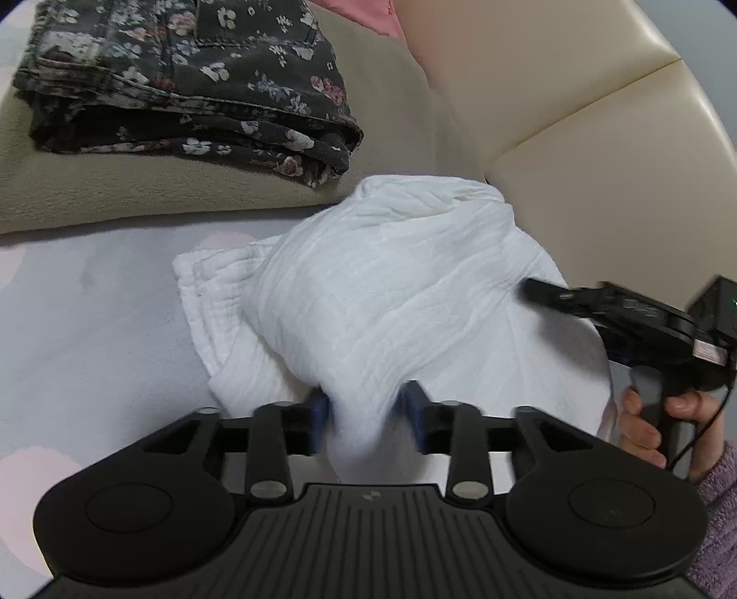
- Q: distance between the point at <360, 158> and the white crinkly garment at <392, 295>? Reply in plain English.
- The real-world distance between the point at <360, 158> and the white crinkly garment at <392, 295> is approximately 142 mm.
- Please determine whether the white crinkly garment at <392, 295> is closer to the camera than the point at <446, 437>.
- no
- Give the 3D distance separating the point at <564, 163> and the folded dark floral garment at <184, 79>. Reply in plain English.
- The direct distance between the point at <564, 163> and the folded dark floral garment at <184, 79> works out to 633 mm.
